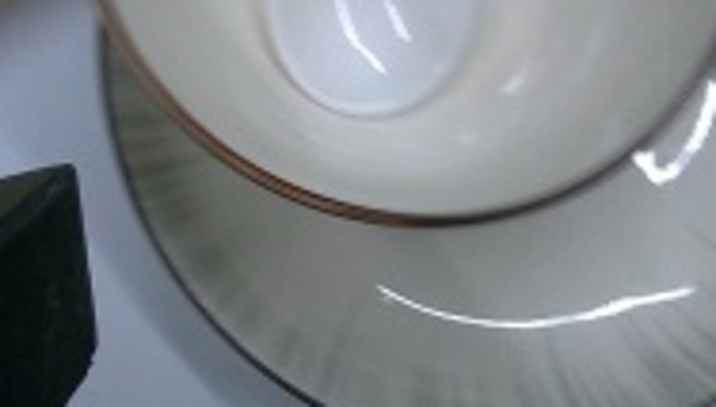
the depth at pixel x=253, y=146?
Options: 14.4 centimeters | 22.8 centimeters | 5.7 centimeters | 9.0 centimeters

14.4 centimeters

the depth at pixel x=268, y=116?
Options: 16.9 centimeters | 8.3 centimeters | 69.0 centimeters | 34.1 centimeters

16.9 centimeters

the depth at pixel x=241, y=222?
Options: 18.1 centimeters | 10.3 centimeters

18.1 centimeters

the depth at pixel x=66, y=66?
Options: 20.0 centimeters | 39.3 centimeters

20.0 centimeters

